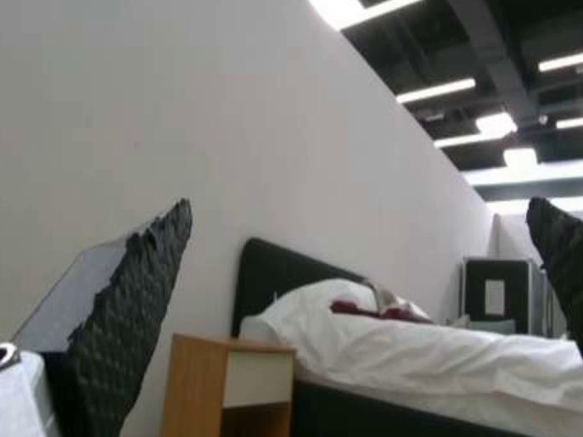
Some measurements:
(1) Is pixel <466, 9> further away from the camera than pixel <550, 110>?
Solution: no
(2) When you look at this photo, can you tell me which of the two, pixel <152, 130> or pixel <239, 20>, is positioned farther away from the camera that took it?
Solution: The farther one is pixel <239, 20>.
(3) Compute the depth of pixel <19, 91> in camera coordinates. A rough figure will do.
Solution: Approximately 1.5 meters.
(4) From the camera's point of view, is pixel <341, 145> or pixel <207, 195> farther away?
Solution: Probably pixel <341, 145>.
